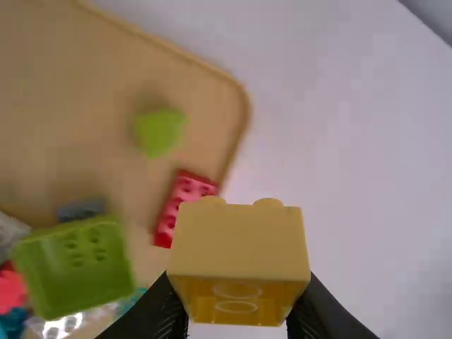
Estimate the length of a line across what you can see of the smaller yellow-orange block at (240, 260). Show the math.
Physical size ≈ 3.2 cm
Edge pixels: (170, 257), (307, 264)
Size in pixels = √((307 - 170)² + (264 - 257)²) = 137 px
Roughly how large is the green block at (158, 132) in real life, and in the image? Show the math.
Physical size ≈ 3.4 cm
Edge pixels: (137, 138), (181, 127)
Size in pixels = √((181 - 137)² + (138 - 127)²) = 45 px
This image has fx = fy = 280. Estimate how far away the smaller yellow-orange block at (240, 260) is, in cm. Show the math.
Distance from the camera = focal length × physical size / size in pixels = 280 × 3.2 / 137 = 6.5 cm
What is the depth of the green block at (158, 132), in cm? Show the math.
Distance from the camera = focal length × physical size / size in pixels = 280 × 3.4 / 45 = 21.2 cm
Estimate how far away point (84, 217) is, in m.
0.214
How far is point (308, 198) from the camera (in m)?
0.292
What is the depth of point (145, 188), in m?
0.231
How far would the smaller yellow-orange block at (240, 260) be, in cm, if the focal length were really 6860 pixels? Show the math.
Distance from the camera = focal length × physical size / size in pixels = 6860 × 3.2 / 137 = 160.2 cm
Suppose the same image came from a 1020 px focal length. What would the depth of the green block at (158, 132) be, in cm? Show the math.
Distance from the camera = focal length × physical size / size in pixels = 1020 × 3.4 / 45 = 77.1 cm
